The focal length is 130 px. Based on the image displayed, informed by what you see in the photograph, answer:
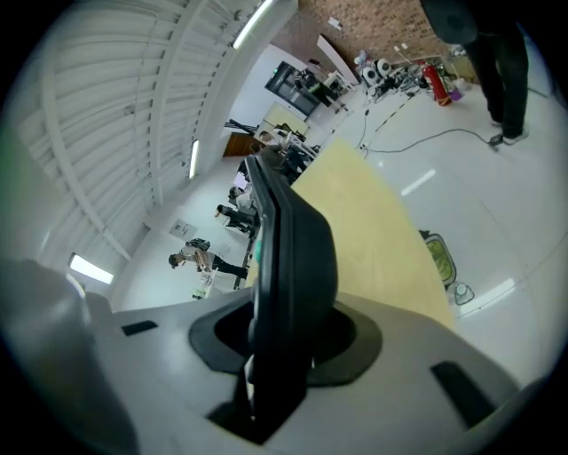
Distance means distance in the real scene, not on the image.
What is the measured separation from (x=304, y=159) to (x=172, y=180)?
12.193ft

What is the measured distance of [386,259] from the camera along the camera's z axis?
143mm

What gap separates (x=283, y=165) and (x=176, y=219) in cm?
324.2

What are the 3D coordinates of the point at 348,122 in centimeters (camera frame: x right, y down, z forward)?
(122.7, -198.8, 207.5)

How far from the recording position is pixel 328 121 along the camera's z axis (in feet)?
10.096

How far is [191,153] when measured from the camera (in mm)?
2707

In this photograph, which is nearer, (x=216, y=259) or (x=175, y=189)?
(x=216, y=259)

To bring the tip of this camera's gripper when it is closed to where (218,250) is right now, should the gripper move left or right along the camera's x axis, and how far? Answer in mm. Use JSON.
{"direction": "left", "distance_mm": 1795}

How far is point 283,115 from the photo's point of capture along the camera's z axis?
178.42 inches

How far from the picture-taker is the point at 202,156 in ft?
12.706

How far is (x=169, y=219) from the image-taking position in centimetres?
297.3

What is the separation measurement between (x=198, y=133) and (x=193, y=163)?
3.007 feet

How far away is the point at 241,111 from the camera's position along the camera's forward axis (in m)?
5.515

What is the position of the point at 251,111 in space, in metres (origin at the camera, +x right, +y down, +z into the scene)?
(-1.747, -5.912, 5.650)

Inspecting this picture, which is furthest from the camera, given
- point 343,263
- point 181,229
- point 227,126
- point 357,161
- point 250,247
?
point 227,126

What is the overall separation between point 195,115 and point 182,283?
4.059 meters

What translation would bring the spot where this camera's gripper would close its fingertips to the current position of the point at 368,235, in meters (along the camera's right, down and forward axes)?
(0.133, -0.036, 0.076)

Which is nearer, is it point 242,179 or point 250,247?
point 242,179

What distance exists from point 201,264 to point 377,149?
11.355 feet

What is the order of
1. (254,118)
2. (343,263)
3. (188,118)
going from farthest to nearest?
1. (254,118)
2. (188,118)
3. (343,263)

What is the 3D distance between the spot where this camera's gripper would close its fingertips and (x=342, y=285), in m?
0.128

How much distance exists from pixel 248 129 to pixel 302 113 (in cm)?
365.1

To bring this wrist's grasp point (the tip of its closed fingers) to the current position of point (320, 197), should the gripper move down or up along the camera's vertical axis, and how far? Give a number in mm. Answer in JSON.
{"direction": "up", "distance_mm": 127}

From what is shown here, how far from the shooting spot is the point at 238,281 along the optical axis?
10.074ft

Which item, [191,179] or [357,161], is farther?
[191,179]

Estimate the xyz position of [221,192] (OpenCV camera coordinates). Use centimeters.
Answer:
(-223.6, -113.5, 437.2)

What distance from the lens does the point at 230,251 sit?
139.81 inches
